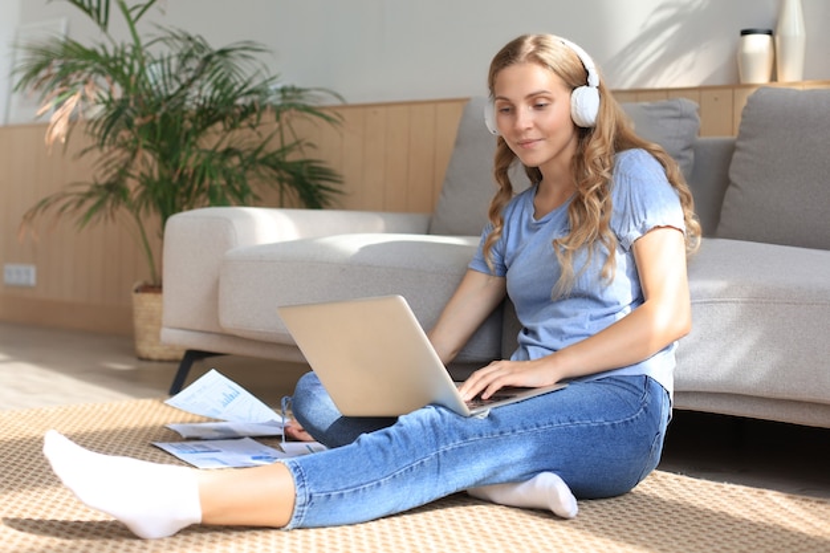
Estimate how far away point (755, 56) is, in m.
3.07
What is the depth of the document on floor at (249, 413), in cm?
234.6
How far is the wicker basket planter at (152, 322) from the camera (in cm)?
387.5
